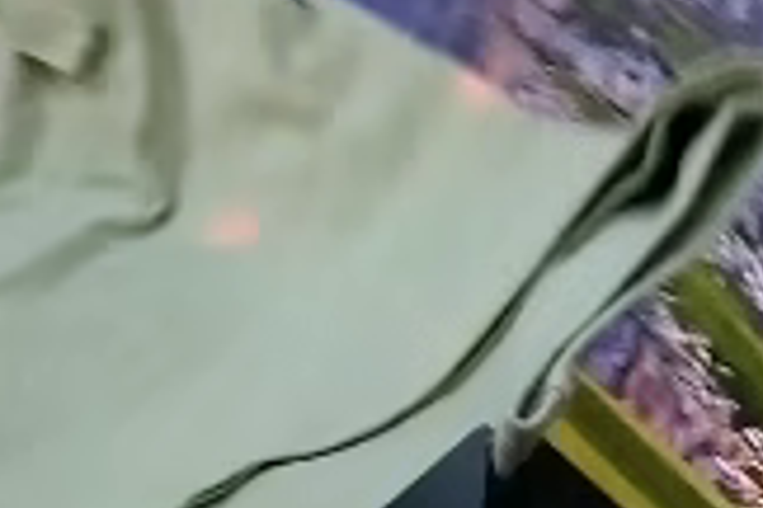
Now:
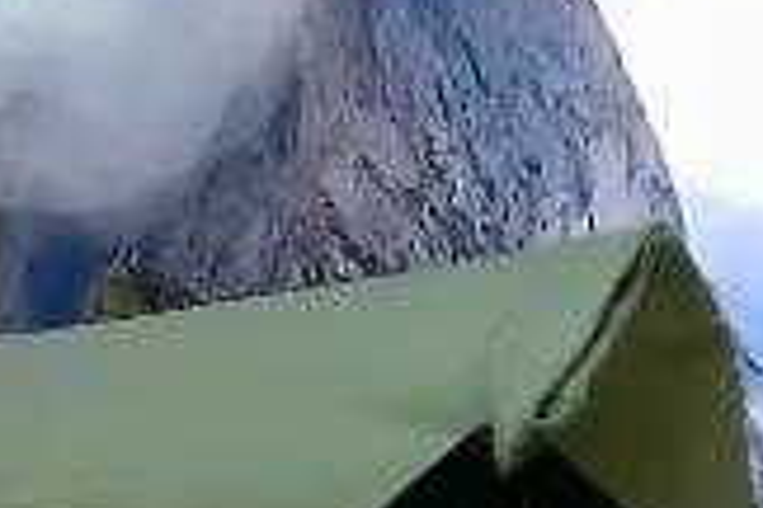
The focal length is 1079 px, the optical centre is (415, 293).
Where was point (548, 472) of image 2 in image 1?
on the gripper
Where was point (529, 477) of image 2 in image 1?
on the gripper
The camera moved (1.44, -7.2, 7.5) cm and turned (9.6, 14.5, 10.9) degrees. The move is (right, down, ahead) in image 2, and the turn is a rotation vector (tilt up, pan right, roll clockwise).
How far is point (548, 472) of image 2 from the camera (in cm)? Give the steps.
Same point in image 1: it moves with the camera, so can't triangulate
Estimated depth: about 14.4 cm
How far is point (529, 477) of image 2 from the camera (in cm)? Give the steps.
Same point in image 1: it moves with the camera, so can't triangulate
Estimated depth: about 14.4 cm
